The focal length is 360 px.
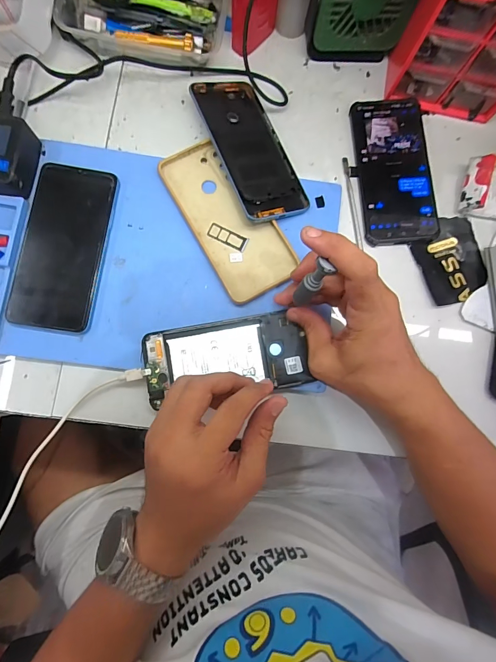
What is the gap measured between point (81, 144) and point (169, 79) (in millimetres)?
124

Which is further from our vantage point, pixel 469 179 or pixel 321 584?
pixel 469 179

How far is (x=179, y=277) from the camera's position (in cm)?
35.6

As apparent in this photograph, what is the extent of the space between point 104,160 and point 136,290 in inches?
5.73

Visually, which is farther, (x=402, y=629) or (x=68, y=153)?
(x=68, y=153)

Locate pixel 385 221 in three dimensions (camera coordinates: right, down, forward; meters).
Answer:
(0.146, -0.116, 0.379)

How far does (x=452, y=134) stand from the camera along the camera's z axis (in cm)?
41.5

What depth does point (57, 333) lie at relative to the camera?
0.335m

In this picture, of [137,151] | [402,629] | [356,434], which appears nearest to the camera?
[402,629]

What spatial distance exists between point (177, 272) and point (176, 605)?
30.7 cm

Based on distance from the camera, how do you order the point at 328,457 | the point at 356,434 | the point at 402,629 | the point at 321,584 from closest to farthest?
the point at 402,629 → the point at 321,584 → the point at 356,434 → the point at 328,457

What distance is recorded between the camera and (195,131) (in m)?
0.392

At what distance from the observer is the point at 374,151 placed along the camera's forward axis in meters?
0.394

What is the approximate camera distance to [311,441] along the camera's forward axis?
0.345 m

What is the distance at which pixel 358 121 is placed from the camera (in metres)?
0.400

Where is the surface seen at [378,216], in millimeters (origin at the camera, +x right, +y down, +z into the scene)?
(140, -122, 381)

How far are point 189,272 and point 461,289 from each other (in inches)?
11.38

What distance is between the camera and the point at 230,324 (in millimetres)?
343

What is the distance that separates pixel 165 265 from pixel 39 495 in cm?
40.3

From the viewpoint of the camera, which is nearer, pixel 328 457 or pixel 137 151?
pixel 137 151

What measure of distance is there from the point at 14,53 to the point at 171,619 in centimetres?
55.2

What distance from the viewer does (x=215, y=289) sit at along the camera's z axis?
1.165ft

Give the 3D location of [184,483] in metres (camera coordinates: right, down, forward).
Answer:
(-0.042, 0.099, 0.232)
